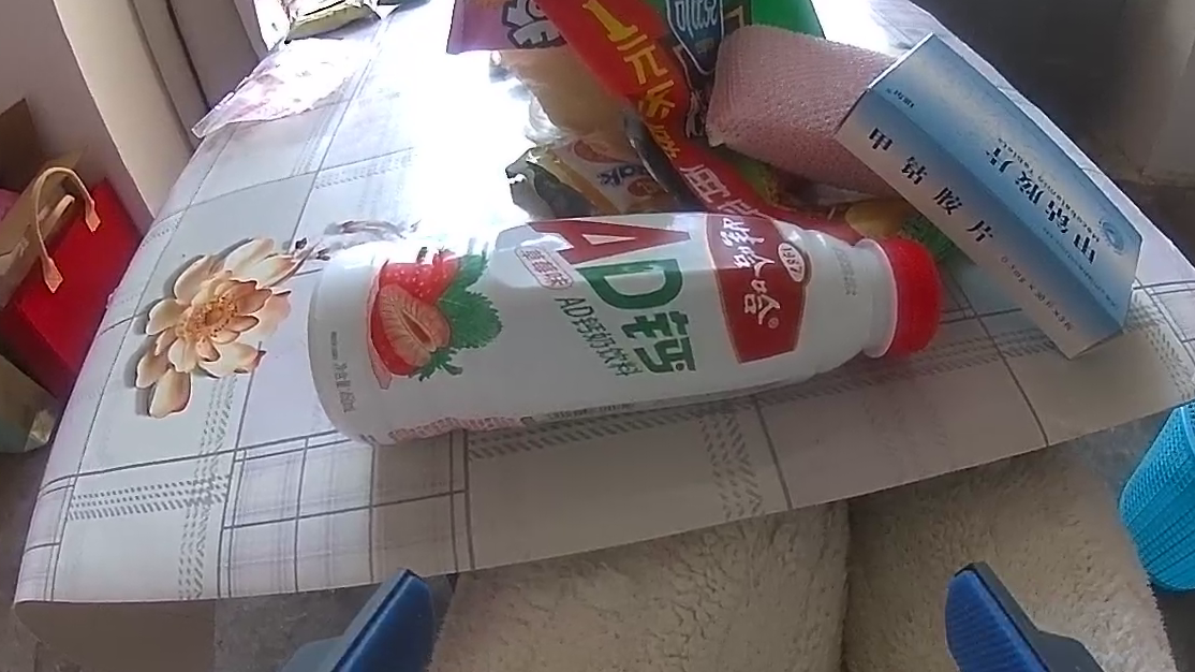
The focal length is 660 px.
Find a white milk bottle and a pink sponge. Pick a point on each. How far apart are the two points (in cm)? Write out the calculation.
White milk bottle: at (603, 325), depth ≈ 18.1 cm
Pink sponge: at (796, 105), depth ≈ 24.3 cm
Difference across the image ≈ 11.6 cm
Depth difference = 24.3 - 18.1 = 6.2 cm
Distance = √(difference across the image² + depth difference²) = √(11.6² + 6.2²) = 13.2 cm
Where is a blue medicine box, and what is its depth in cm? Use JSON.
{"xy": [1000, 196], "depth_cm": 20.8}
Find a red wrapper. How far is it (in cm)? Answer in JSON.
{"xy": [657, 89], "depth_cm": 23.8}
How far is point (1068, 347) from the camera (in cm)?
23.0
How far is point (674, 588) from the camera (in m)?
0.207
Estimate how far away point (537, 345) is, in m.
0.180
